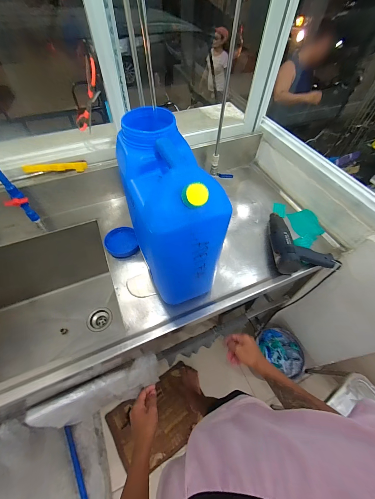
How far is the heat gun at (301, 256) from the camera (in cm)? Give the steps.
Edges: (269, 216), (337, 269)
Physical size across the line of sight ≈ 30.4 cm
Size in the image = sqrt((337 - 269)^2 + (269 - 216)^2) = 86 px
Focal length ≈ 210 px
Depth = focal length * physical size / size in the image = 210 * 30.4 / 86 = 74.2 cm
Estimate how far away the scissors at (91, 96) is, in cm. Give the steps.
Edges: (91, 53), (81, 132)
Physical size across the line of sight ≈ 25.1 cm
Size in the image = sqrt((91 - 81)^2 + (132 - 53)^2) = 80 px
Depth = focal length * physical size / size in the image = 210 * 25.1 / 80 = 65.9 cm
